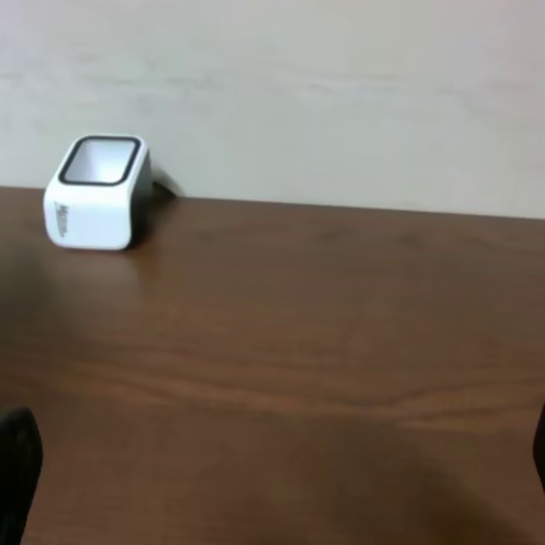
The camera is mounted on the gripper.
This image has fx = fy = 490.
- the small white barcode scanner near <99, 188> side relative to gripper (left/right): Left
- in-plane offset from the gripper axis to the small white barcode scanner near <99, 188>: Left: 177 millimeters; down: 54 millimeters
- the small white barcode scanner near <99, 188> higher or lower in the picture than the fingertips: Higher
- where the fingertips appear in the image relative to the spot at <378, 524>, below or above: Above
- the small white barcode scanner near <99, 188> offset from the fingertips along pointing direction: 393 millimeters
